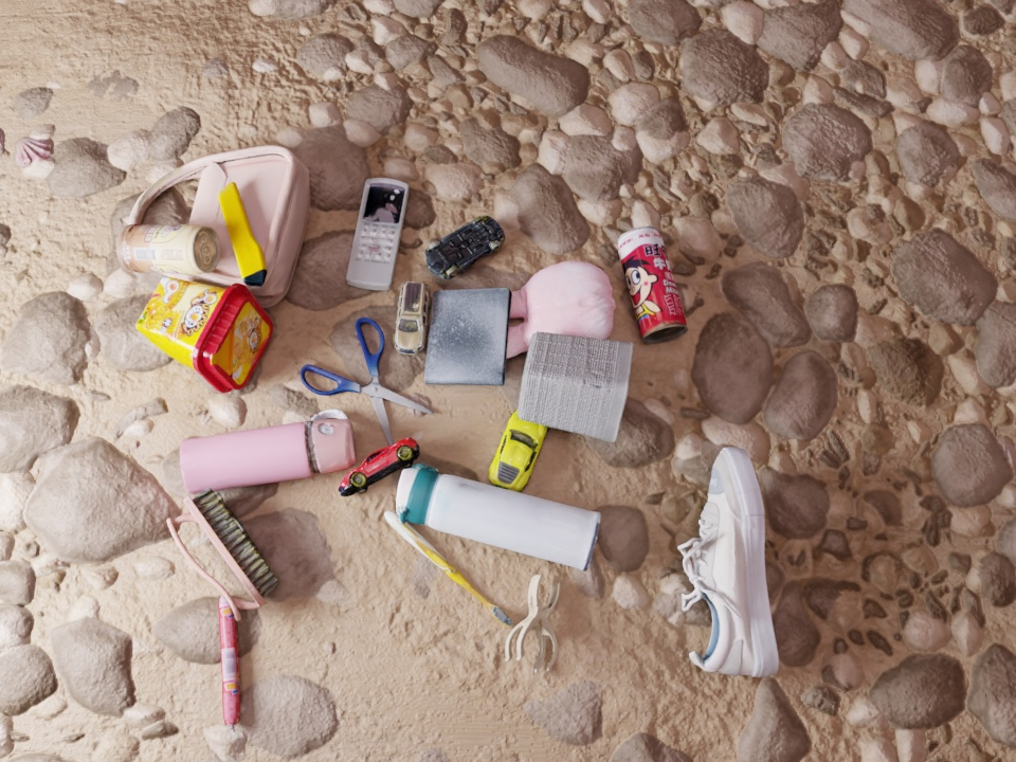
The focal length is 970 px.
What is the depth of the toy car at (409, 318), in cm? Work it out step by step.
Edge pixels: (414, 281), (408, 355)
Actual span parallel to the image plane ≈ 9.0 cm
Apparent span = √((414 − 408)² + (355 − 281)²) = 74 px
Depth = focal length × actual span / apparent span = 970 × 9.0 / 74 = 118.0 cm
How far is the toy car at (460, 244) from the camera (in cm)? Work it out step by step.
Edge pixels: (429, 269), (501, 226)
Actual span parallel to the image plane ≈ 10.4 cm
Apparent span = √((501 − 429)² + (269 − 226)²) = 84 px
Depth = focal length × actual span / apparent span = 970 × 10.4 / 84 = 120.1 cm
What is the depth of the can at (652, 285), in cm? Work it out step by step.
Edge pixels: (637, 228), (665, 341)
Actual span parallel to the image plane ≈ 13.9 cm
Apparent span = √((665 − 637)² + (341 − 228)²) = 116 px
Depth = focal length × actual span / apparent span = 970 × 13.9 / 116 = 116.2 cm
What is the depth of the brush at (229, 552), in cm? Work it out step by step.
Edge pixels: (183, 500), (261, 606)
Actual span parallel to the image plane ≈ 14.8 cm
Apparent span = √((261 − 183)² + (606 − 500)²) = 132 px
Depth = focal length × actual span / apparent span = 970 × 14.8 / 132 = 108.8 cm
